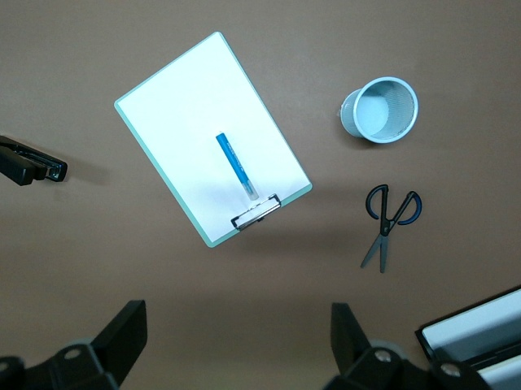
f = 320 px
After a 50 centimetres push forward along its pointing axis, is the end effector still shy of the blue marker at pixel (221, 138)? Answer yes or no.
no
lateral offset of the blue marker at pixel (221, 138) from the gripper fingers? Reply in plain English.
Around 5.4 centimetres left.
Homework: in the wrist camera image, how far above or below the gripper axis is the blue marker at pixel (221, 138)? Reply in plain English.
About 11.4 centimetres up.
